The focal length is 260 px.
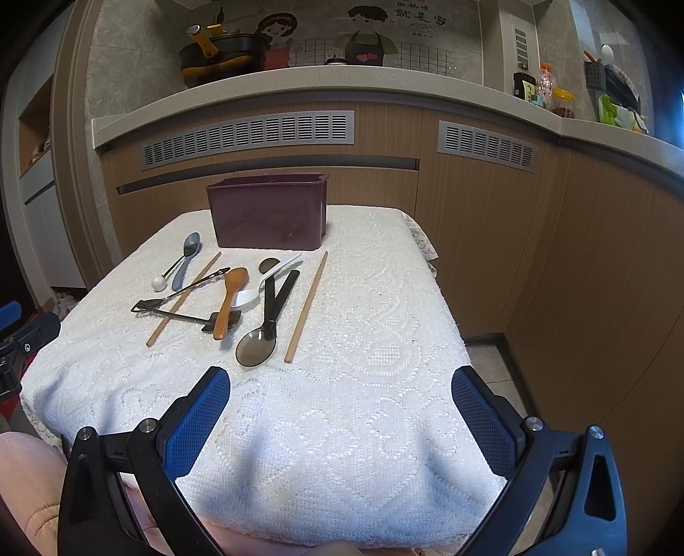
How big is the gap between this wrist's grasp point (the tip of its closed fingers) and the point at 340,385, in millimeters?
78

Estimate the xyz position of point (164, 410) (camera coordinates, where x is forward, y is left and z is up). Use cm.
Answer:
(16.1, 14.2, -9.7)

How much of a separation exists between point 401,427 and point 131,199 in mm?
880

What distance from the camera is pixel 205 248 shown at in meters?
0.41

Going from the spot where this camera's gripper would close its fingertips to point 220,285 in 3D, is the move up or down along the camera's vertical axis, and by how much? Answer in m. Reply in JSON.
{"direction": "up", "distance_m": 0.042}

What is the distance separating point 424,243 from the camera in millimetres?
586

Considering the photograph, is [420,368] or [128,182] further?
[128,182]

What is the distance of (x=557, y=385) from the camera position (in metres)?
0.50

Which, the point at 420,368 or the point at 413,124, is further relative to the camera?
the point at 413,124

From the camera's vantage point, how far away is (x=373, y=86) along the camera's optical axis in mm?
424

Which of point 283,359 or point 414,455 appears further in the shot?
point 283,359

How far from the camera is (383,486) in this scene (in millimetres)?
128

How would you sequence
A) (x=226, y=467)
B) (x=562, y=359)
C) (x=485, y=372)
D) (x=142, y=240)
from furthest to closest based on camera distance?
(x=485, y=372), (x=142, y=240), (x=562, y=359), (x=226, y=467)

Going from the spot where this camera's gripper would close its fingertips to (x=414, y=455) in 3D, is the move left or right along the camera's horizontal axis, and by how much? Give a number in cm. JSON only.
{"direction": "right", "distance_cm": 4.9}

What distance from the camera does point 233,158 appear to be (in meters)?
0.54

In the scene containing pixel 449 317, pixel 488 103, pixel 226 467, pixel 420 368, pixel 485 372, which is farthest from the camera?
pixel 485 372

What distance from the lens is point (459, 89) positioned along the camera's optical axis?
404mm

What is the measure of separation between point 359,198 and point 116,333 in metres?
0.55

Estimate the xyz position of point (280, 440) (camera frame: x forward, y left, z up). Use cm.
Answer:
(15.5, 4.1, -10.3)

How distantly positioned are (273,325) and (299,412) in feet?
0.32

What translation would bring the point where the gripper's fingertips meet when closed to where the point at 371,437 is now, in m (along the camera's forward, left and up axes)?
(0.030, -0.020, -0.064)

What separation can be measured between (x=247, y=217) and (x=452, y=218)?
0.49 meters

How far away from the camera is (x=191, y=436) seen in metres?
0.07

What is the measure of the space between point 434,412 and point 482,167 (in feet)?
1.95

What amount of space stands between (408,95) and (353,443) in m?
0.62

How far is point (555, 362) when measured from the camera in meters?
0.52

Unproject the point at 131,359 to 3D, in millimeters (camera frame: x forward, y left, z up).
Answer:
(199, 213, -71)
